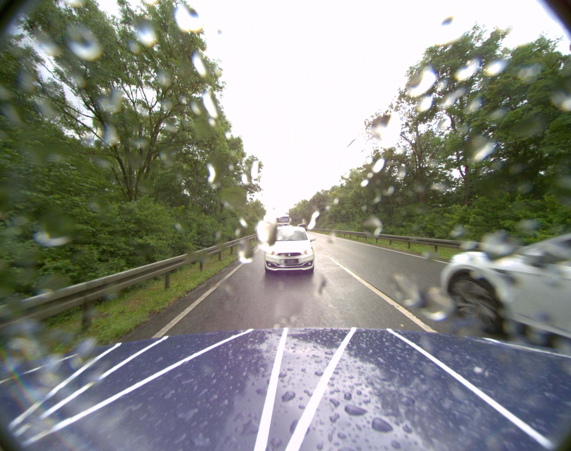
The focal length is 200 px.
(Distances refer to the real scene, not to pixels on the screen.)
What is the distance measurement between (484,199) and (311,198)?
4945 cm

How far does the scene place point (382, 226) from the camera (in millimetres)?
19421

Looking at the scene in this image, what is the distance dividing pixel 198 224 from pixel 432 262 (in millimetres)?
12038

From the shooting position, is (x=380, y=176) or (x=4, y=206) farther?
(x=380, y=176)

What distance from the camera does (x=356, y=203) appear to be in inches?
1254

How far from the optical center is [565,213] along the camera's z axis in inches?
274

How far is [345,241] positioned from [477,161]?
35.9 ft

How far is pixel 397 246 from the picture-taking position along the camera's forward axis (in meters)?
13.8

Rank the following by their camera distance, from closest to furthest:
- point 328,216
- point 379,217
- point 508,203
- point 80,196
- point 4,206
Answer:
point 4,206 → point 80,196 → point 508,203 → point 379,217 → point 328,216

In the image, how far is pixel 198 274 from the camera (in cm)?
673

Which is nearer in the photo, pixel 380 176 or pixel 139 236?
pixel 139 236

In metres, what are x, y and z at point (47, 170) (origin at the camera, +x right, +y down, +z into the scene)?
(-5.75, -1.36, 4.82)

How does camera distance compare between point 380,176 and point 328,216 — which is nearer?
point 380,176

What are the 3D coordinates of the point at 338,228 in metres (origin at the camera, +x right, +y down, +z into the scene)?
(8.04, 0.13, 31.24)

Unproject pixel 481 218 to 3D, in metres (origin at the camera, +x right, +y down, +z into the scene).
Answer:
(9.25, -0.45, 9.53)

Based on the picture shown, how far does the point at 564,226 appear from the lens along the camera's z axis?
23.5 ft

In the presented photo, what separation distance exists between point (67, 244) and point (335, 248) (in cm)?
1247

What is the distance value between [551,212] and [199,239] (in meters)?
14.5

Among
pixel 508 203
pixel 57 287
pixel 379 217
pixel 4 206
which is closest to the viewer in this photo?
pixel 57 287

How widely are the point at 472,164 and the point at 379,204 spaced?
12365 millimetres

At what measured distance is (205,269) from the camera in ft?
26.4

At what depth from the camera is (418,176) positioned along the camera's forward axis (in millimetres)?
16938

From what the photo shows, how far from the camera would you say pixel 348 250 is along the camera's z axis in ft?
41.6
